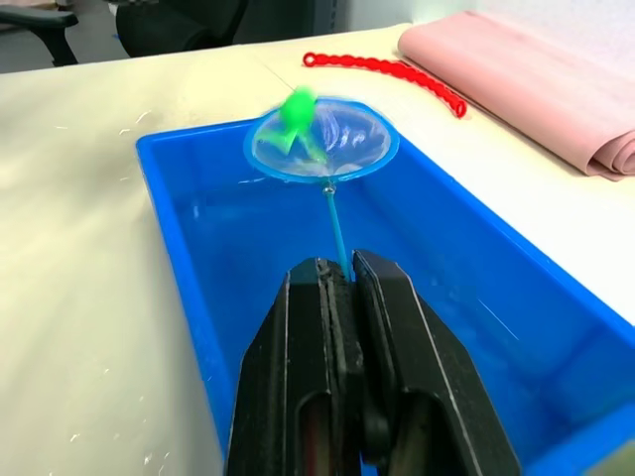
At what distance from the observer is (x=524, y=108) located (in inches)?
18.03

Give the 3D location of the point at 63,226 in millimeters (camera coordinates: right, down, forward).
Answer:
(-205, -7, 309)

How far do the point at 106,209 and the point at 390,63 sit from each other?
456mm

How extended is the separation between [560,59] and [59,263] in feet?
2.104

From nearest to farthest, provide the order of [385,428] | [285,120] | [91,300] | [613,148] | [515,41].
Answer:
[385,428]
[285,120]
[91,300]
[613,148]
[515,41]

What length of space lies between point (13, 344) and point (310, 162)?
8.65 inches

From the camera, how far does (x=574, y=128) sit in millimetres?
414

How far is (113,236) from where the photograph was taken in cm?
30.1

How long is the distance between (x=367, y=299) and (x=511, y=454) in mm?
31

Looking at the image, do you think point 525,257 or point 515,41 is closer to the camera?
point 525,257

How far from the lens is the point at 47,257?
287mm

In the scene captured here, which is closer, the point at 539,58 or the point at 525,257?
the point at 525,257

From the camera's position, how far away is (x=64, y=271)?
27.9 cm

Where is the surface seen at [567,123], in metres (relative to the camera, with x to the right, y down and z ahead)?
(0.273, -0.122, 0.420)

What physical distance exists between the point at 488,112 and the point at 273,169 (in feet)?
1.420

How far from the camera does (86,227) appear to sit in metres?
0.308

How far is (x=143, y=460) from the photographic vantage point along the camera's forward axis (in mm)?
196

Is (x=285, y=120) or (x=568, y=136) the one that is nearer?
(x=285, y=120)

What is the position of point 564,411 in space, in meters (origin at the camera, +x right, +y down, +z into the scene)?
(0.131, 0.093, 0.203)

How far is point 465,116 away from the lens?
500 mm

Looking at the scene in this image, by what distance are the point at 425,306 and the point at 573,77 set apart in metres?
0.548

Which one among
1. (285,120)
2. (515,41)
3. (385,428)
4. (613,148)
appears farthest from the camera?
(515,41)

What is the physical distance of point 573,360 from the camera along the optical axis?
197 mm
